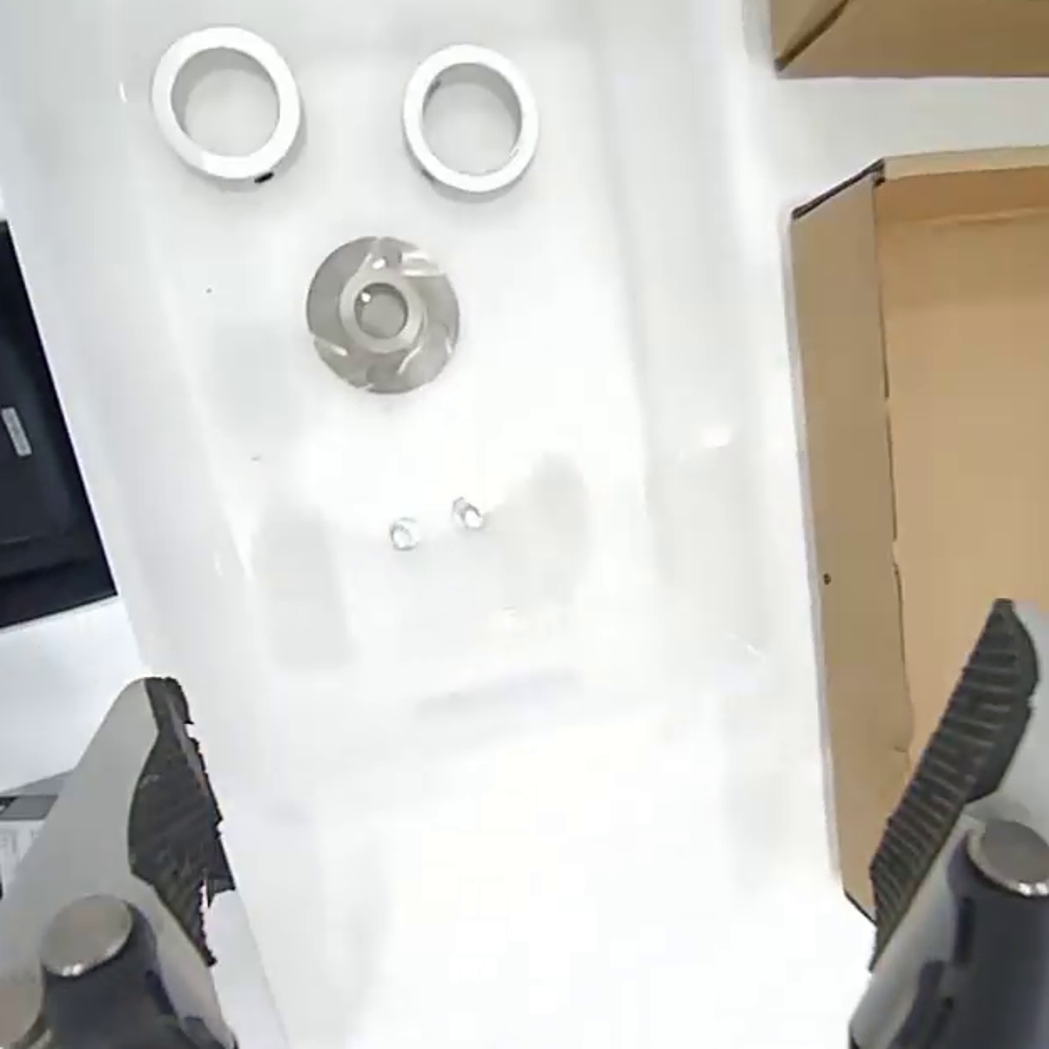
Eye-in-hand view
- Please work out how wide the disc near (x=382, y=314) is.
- 5.5cm
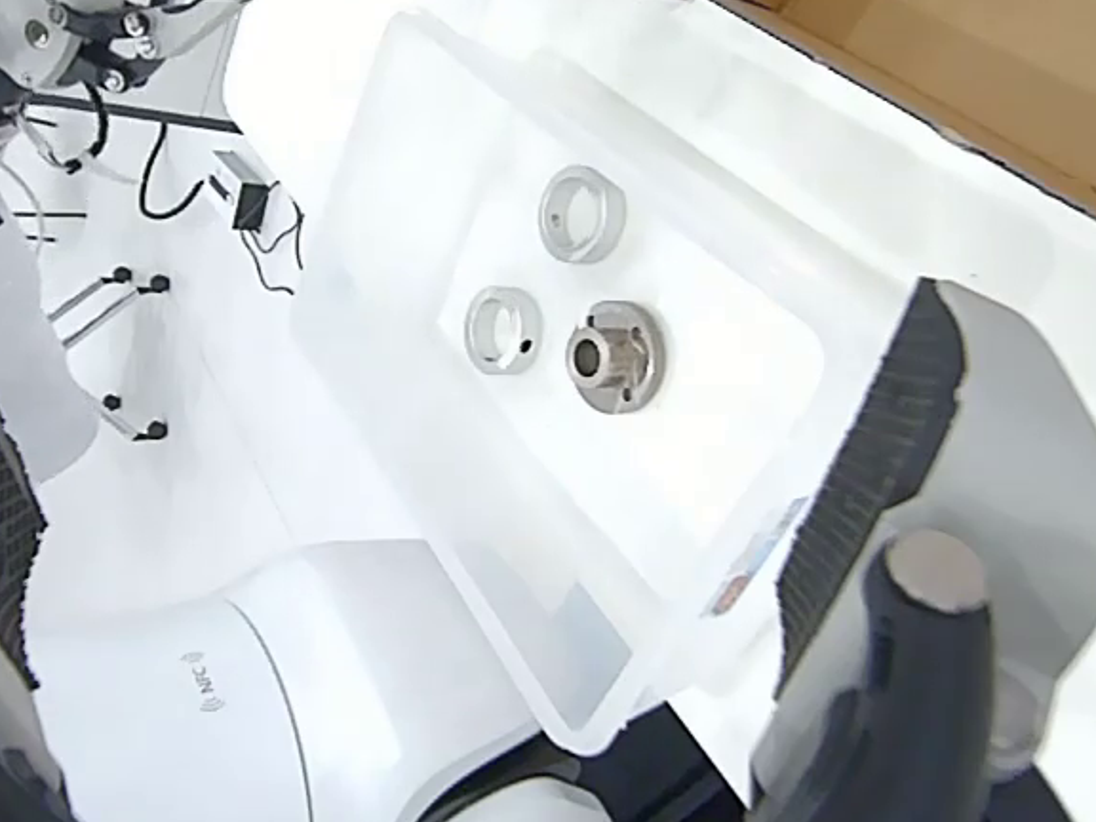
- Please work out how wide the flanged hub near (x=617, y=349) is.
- 4.7cm
